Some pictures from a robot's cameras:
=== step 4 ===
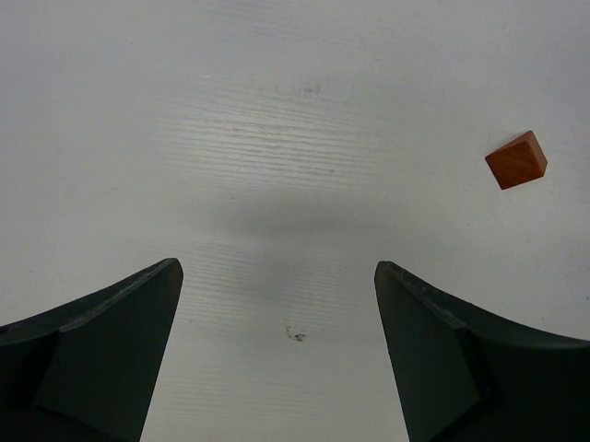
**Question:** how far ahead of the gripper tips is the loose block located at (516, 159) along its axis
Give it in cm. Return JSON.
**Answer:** {"answer_cm": 11.9}

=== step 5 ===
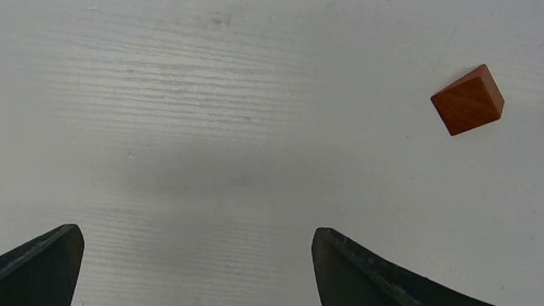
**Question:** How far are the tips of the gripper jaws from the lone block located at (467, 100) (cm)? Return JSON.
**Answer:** {"answer_cm": 20.3}

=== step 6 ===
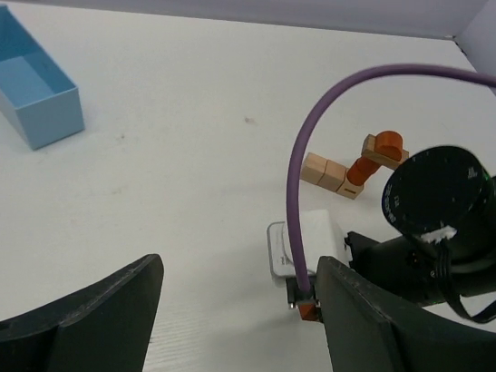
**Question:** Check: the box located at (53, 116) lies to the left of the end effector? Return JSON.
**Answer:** {"answer": true}

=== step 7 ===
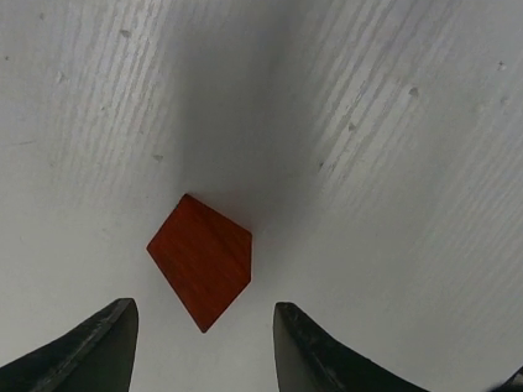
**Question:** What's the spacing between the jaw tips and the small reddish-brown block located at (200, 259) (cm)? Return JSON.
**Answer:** {"answer_cm": 1.9}

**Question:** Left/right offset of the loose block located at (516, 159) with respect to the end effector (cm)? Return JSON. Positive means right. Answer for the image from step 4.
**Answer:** {"right_cm": 16.7}

